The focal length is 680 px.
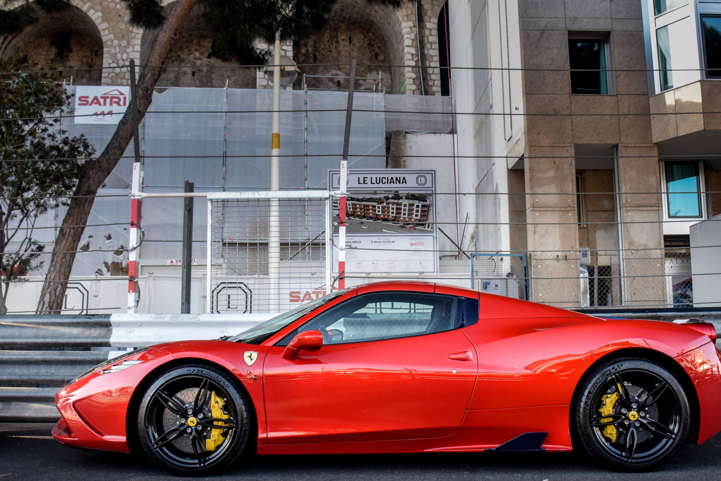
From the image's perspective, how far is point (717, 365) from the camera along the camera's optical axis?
3960 millimetres

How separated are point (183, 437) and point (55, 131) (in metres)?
6.68

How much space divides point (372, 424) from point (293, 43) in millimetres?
10632

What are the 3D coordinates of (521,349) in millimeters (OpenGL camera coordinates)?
(931, -632, -3918)

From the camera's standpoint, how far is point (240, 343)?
162 inches

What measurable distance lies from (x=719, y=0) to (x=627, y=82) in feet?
8.86

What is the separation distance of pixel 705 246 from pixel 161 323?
19.4 ft

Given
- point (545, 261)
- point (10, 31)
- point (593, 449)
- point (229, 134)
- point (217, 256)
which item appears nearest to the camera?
point (593, 449)

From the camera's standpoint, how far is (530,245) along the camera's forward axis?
16.3 metres

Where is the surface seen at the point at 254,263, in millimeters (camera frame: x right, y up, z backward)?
(-1536, -338, -9793)

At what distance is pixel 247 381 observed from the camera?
3.89 meters

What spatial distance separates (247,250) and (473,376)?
351 centimetres

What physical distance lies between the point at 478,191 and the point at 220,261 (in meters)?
17.5

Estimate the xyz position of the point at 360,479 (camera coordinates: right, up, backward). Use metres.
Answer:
(0.00, -1.31, -3.73)

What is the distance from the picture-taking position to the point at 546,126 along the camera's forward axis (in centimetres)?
1632

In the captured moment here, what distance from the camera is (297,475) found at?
12.7ft

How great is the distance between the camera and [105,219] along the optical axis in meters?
20.6

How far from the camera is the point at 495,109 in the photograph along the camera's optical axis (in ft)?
63.4

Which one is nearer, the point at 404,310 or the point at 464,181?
the point at 404,310

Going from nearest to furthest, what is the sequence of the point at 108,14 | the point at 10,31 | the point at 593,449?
1. the point at 593,449
2. the point at 10,31
3. the point at 108,14

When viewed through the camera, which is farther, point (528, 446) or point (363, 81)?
point (363, 81)

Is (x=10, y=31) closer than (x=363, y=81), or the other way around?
(x=10, y=31)

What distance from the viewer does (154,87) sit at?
9.06 m
